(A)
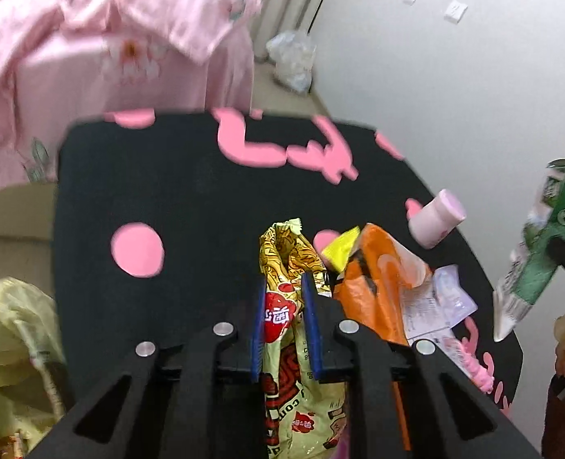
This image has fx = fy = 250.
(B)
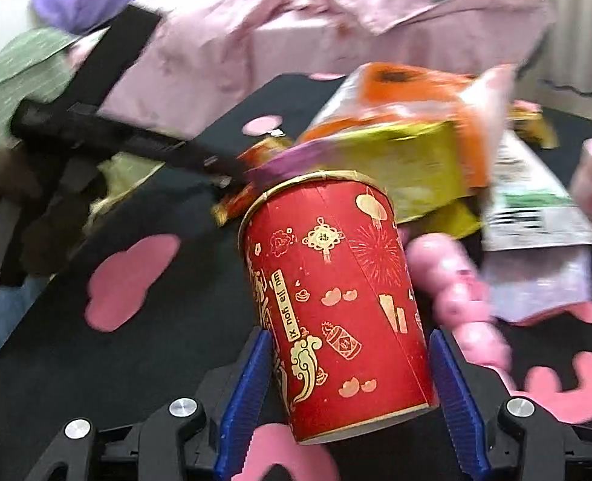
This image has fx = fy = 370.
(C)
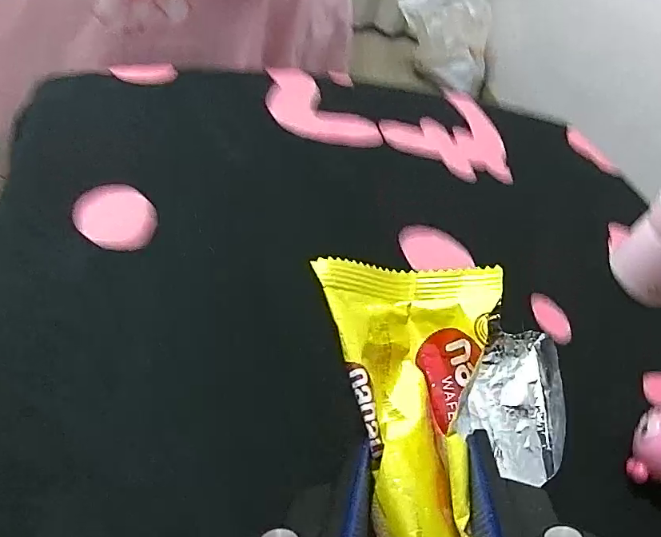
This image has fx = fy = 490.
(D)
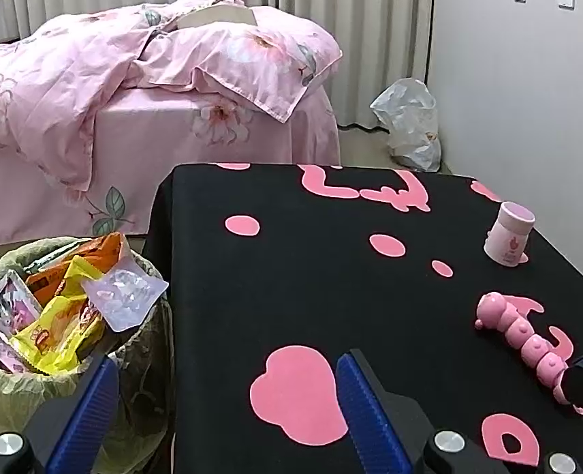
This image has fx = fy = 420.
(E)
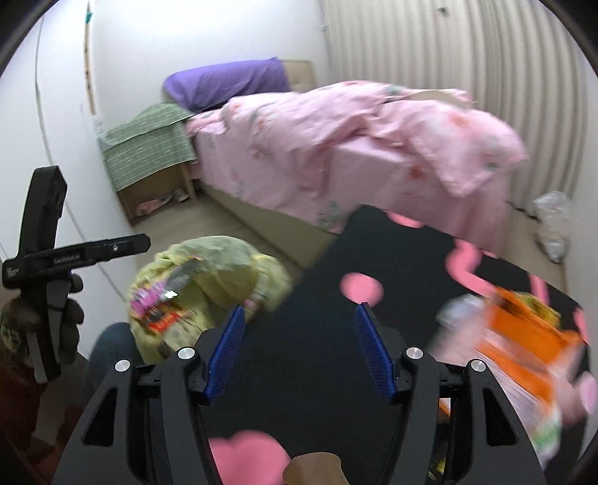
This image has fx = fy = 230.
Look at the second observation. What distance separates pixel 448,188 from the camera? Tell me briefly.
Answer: 7.9 inches, roughly.
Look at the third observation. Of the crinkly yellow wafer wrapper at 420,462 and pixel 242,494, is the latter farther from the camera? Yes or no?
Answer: yes
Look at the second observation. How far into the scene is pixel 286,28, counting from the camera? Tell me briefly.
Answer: About 24.2 inches.
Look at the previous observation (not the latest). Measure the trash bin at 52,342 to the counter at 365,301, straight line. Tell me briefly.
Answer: 11.3 inches or so.
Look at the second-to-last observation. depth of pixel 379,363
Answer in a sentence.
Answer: I'd say 12.5 inches.
